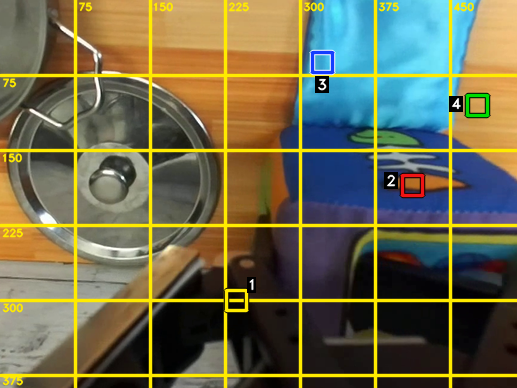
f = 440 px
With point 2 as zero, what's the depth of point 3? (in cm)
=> about 5.7 cm
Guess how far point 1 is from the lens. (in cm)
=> about 10.7 cm
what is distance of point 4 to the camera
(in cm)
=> about 20.3 cm
